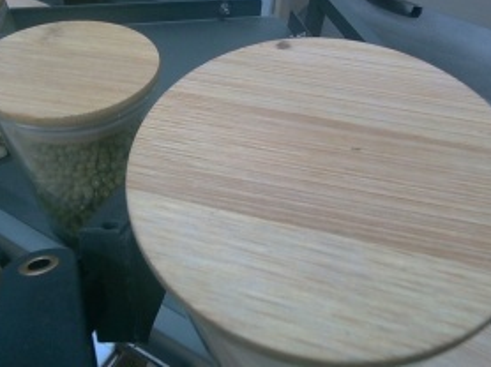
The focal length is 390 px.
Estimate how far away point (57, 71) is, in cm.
13.8
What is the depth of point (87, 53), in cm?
14.7
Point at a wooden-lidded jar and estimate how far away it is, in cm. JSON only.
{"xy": [62, 78], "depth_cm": 13.5}
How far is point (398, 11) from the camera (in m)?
2.054
